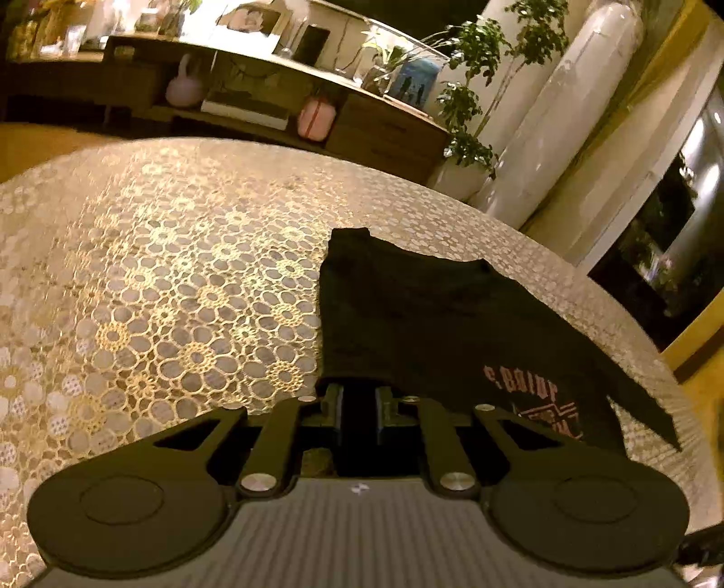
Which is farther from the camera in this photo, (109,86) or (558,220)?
(558,220)

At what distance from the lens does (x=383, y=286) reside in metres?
0.248

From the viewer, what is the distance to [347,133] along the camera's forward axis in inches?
52.13

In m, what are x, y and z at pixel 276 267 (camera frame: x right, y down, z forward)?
(-0.058, -0.023, 0.235)

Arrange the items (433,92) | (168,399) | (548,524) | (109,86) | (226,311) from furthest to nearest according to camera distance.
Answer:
(433,92) > (109,86) > (226,311) > (168,399) > (548,524)

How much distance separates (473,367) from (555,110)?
1694 millimetres

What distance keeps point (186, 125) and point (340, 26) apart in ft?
2.835

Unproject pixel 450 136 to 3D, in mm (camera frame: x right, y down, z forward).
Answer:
(420, -742, 1371)

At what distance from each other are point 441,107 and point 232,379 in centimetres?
174.4

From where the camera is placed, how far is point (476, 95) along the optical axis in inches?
53.68

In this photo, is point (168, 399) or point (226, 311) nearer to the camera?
point (168, 399)

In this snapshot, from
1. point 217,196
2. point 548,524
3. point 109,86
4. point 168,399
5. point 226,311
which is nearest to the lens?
point 548,524

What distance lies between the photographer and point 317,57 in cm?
128.2

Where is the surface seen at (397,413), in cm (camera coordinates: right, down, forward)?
(1.1, 3.2, 9.1)

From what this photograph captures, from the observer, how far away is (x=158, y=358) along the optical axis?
14.7 cm

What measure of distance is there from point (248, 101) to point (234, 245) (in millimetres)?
1446

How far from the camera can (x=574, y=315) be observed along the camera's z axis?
0.444 m

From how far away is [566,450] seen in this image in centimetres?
6.0

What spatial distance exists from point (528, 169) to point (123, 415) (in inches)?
70.89

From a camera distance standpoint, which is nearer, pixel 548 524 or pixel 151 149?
pixel 548 524

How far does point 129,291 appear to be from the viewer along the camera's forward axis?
164 millimetres

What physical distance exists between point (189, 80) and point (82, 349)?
143.6 centimetres

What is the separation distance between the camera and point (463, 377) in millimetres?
206
